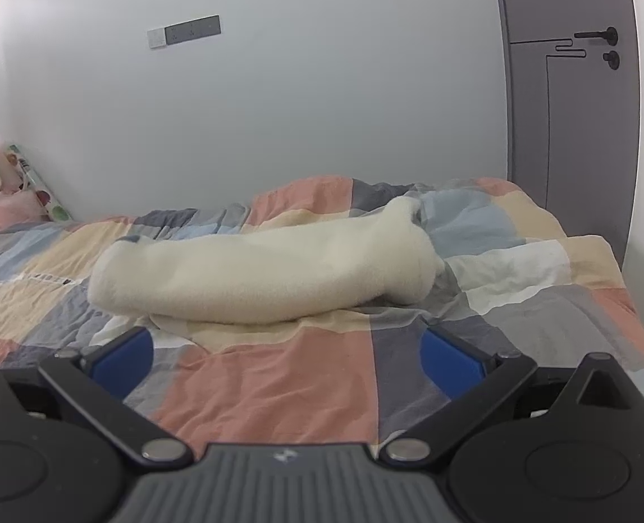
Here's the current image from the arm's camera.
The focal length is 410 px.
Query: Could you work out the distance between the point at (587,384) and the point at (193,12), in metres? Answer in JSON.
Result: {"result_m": 2.062}
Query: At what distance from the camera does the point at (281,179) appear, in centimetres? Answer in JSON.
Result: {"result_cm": 198.5}
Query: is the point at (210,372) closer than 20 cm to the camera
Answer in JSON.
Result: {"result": false}
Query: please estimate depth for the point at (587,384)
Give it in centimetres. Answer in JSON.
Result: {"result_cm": 7.4}
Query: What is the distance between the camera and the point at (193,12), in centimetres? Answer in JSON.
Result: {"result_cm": 163.0}
